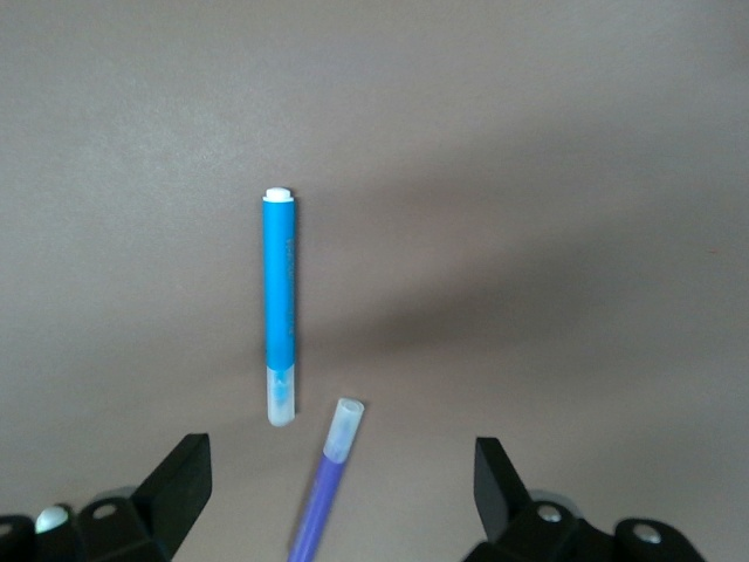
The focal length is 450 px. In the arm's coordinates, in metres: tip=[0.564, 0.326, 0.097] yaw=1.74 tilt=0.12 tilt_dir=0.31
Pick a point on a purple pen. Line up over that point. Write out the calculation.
Purple pen: pixel (324, 481)
Where the gripper would land: (353, 345)
Error right in the picture ≈ -0.020 m
Error up in the picture ≈ -0.086 m
Picture right, in the arm's axes = (cos(yaw), sin(yaw)) = (cos(1.74), sin(1.74)) = (-0.168, 0.986)
Picture up, in the arm's axes = (-sin(yaw), cos(yaw)) = (-0.986, -0.168)
Move = error right × picture right + error up × picture up = -0.020 × (-0.168, 0.986) + (-0.086) × (-0.986, -0.168) = (0.088, -0.005) m
Target = tip + move = (0.564, 0.326) + (0.088, -0.005) = (0.652, 0.321) m
Length of the move = √(0.088² + (-0.005)²) = 0.088 m
Already lined up (within 0.02 m)? 0.088 ≥ 0.02, so no
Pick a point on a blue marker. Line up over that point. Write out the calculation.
Blue marker: pixel (277, 306)
Where the gripper would land: (353, 345)
Error right in the picture ≈ -0.040 m
Error up in the picture ≈ 0.028 m
Picture right, in the arm's axes = (cos(yaw), sin(yaw)) = (cos(1.74), sin(1.74)) = (-0.168, 0.986)
Picture up, in the arm's axes = (-sin(yaw), cos(yaw)) = (-0.986, -0.168)
Move = error right × picture right + error up × picture up = -0.040 × (-0.168, 0.986) + 0.028 × (-0.986, -0.168) = (-0.021, -0.044) m
Target = tip + move = (0.564, 0.326) + (-0.021, -0.044) = (0.543, 0.282) m
Length of the move = √((-0.021)² + (-0.044)²) = 0.049 m
Already lined up (within 0.02 m)? 0.049 ≥ 0.02, so no
